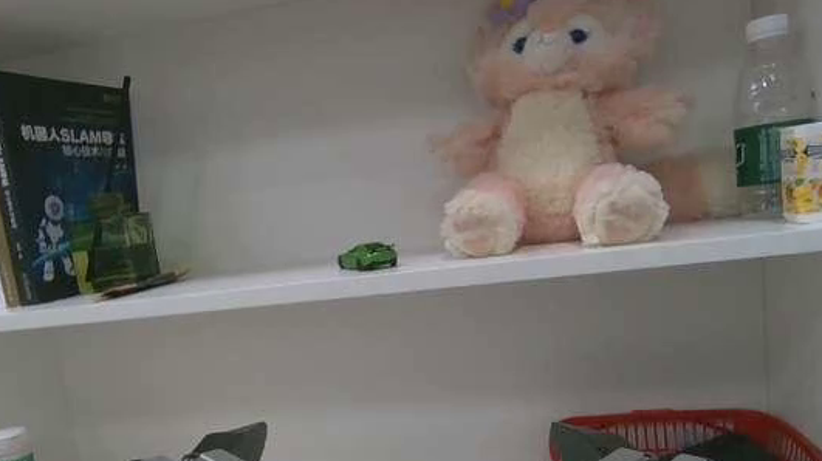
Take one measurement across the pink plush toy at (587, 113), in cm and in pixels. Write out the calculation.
Actual size ≈ 19.2 cm
Edge pixels: (483, 119), (686, 108)
Size in the image = √((686 − 483)² + (119 − 108)²) = 203 px
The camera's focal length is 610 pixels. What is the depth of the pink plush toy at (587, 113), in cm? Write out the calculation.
Depth = focal length × actual size / size in the image = 610 × 19.2 / 203 = 57.7 cm
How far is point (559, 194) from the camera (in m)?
0.58
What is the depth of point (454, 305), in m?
0.77
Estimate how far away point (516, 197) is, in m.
0.57
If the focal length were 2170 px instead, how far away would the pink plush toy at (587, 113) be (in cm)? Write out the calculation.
Depth = focal length × actual size / size in the image = 2170 × 19.2 / 203 = 205.2 cm
